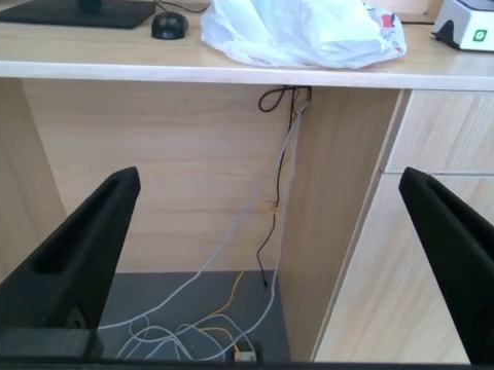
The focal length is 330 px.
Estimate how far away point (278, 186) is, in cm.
102.0
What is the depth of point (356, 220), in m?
0.589
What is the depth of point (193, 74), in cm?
38.0
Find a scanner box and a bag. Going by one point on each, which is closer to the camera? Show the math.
Scanner box: pixel (481, 21), depth ≈ 49.9 cm
Bag: pixel (305, 30), depth ≈ 34.8 cm
Comparison: 34.8 < 49.9
Closer: bag
